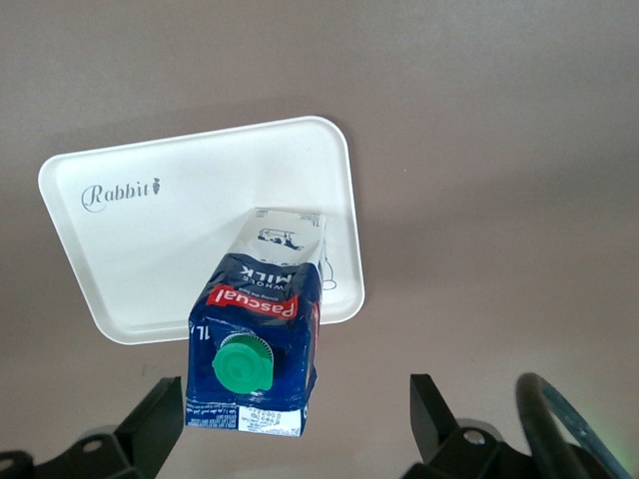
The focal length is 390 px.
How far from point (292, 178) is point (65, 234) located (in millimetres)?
241

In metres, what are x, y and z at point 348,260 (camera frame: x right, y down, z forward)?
(0.028, 0.021, 0.402)

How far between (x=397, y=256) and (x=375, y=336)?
0.10 m

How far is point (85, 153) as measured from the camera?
364 mm

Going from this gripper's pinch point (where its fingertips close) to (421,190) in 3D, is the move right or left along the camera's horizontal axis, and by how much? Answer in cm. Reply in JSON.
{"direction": "right", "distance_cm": 10.8}

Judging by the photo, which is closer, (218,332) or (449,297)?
(218,332)

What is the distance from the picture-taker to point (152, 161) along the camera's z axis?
0.37m

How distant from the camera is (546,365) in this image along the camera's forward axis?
0.45m

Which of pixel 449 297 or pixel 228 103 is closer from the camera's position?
pixel 228 103

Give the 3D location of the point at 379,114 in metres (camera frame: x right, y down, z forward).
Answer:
(0.053, -0.116, 0.354)

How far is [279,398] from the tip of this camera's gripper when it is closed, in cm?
6.1

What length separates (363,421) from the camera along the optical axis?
486 millimetres

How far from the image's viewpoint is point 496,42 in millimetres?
330

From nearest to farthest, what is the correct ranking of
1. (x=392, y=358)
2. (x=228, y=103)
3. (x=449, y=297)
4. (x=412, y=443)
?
(x=228, y=103) → (x=449, y=297) → (x=392, y=358) → (x=412, y=443)

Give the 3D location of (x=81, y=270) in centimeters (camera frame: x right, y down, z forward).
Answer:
(-25.6, 3.2, 40.8)

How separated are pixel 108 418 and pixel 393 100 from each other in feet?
1.67

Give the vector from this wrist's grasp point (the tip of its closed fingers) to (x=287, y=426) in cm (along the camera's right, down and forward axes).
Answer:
(-0.9, 4.7, 5.8)

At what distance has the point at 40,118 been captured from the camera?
0.36 metres

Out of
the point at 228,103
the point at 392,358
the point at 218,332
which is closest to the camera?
the point at 218,332

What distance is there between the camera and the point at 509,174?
14.59 inches

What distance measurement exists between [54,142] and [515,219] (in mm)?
457

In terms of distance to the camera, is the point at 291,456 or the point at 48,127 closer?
the point at 48,127

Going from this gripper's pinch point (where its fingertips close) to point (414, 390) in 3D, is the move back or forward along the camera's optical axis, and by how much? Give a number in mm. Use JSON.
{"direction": "back", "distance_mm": 24}

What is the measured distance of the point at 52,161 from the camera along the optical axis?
366 millimetres

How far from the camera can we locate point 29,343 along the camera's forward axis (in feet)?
1.47

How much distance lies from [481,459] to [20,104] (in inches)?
17.72

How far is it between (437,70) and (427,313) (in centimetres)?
24.8
